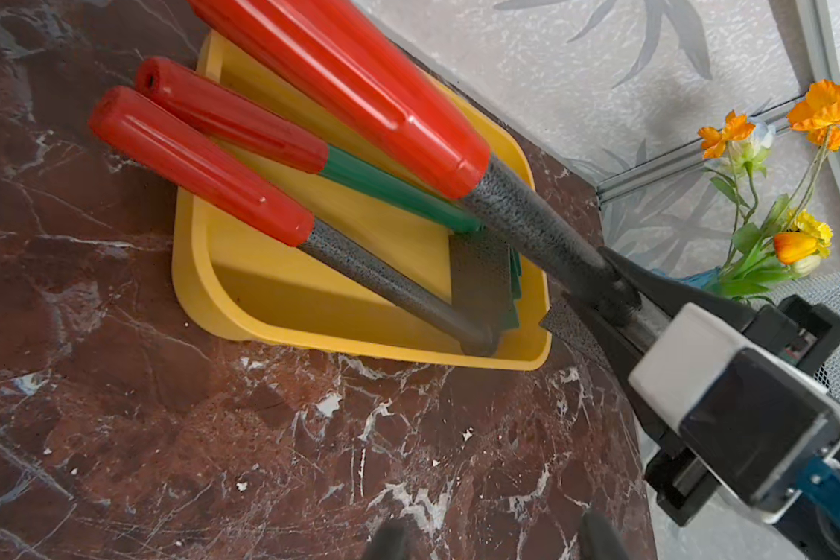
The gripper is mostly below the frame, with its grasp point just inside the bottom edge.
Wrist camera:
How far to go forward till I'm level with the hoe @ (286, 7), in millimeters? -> Approx. 72 millimeters.
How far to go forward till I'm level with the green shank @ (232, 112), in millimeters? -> Approx. 210 millimeters.
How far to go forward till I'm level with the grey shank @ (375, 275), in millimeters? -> Approx. 246 millimeters.
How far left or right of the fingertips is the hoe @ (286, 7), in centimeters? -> 5 centimeters to the left.
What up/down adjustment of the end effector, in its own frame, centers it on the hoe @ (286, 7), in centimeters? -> 8 centimeters up.
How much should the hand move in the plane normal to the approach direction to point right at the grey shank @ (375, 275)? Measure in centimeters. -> 8 centimeters to the left; 8 centimeters down.
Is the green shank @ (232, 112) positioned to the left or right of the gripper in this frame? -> Left.
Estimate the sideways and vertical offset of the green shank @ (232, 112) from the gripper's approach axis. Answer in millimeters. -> 140 millimeters to the left; 32 millimeters up.
